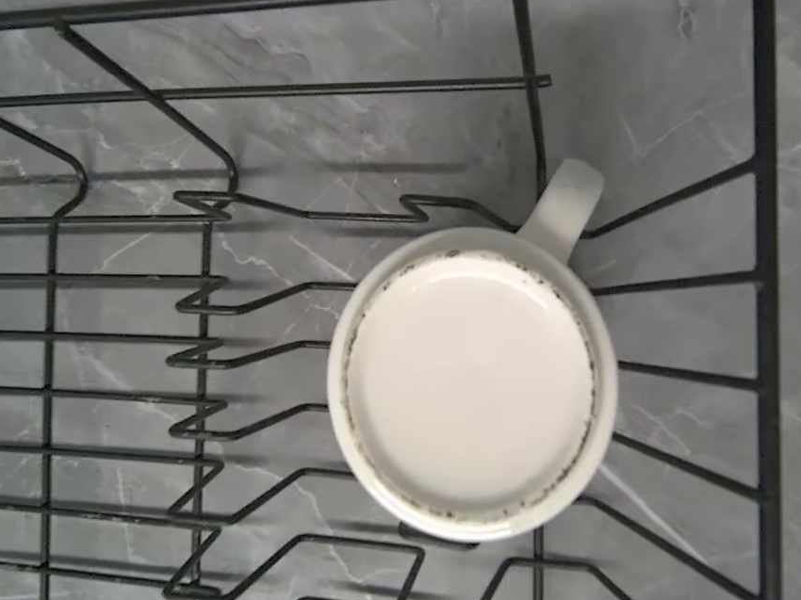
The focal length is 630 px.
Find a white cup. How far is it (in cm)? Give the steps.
Location: (472, 374)
Edges: (328, 365), (611, 344)
Span in pixels = √((611 − 328)² + (365 − 344)²) = 284 px
Physical span ≈ 7.7 cm
Depth = focal length × physical span ÷ span in pixels = 630 × 7.7 ÷ 284 = 17.1 cm
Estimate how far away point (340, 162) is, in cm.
29.3
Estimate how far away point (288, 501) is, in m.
0.291
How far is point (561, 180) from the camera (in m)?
0.192
